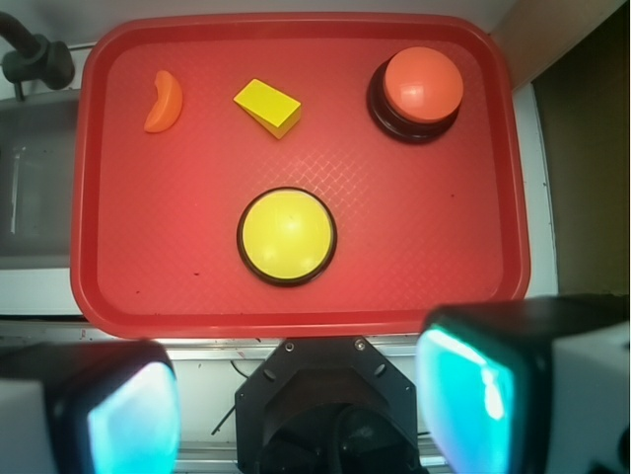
What's the spatial distance between the tray at x=177, y=267 and the orange button at x=422, y=89?
It's about 26.1 centimeters.

What's the straight distance from the yellow wedge at x=268, y=106 over to the orange crescent segment at x=163, y=102?
Around 9.5 centimeters, point to point.

Does the camera see the yellow button at x=286, y=235 from a shorter distance than pixel x=328, y=138?
Yes.

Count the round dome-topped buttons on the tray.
There are two round dome-topped buttons on the tray.

The orange button at x=422, y=89 — depth?
That's 26.7 centimeters.

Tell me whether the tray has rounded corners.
Yes, it does.

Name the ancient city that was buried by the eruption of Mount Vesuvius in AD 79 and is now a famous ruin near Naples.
Pompeii

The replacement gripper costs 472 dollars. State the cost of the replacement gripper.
472 dollars

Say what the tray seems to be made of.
It seems to be made of plastic.

